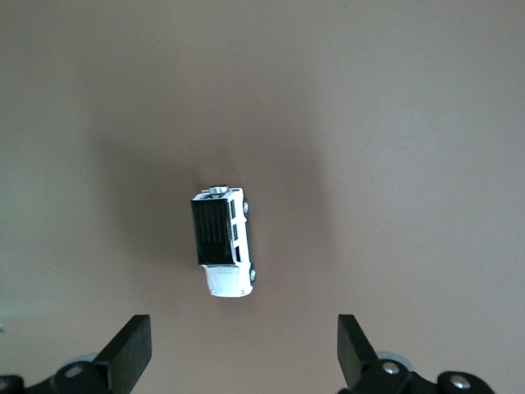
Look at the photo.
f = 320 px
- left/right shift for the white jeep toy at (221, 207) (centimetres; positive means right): -3.4
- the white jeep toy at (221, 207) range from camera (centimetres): 32.3
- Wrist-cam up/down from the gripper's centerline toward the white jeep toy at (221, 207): up
